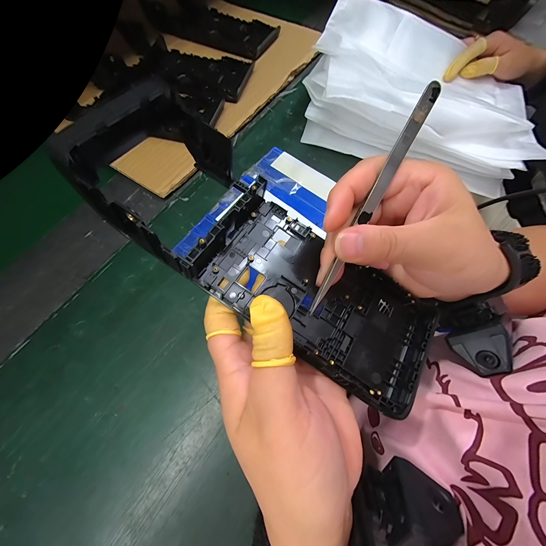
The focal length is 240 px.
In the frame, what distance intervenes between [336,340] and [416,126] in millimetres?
121

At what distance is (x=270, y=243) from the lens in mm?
157

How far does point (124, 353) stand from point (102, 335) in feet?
0.091

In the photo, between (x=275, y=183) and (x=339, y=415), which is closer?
(x=339, y=415)

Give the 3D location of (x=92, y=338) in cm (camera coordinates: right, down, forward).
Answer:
(-16.8, 6.1, 22.2)

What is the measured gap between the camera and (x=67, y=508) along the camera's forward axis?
0.598ft

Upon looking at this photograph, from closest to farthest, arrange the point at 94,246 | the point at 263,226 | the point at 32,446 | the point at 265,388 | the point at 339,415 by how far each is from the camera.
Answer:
1. the point at 265,388
2. the point at 339,415
3. the point at 263,226
4. the point at 32,446
5. the point at 94,246

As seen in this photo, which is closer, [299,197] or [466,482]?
[466,482]

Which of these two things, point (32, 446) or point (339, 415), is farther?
point (32, 446)

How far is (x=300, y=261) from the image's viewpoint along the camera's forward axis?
157 millimetres

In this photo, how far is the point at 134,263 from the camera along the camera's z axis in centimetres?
24.8

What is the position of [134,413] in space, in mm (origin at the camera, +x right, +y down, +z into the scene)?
(-119, 121, 205)

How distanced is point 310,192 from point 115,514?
33.8 centimetres

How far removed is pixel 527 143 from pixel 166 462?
51.8cm

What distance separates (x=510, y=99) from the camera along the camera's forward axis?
34.6cm

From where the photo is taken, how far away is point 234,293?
0.461 feet

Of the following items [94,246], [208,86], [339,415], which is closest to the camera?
[339,415]

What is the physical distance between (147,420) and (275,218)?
200mm

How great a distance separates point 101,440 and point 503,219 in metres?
0.620

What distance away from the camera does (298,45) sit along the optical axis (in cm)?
37.5

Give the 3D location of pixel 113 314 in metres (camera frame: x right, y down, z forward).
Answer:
(-0.154, 0.040, 0.230)

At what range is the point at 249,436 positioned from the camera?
0.310ft

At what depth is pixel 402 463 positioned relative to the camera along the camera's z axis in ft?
0.439
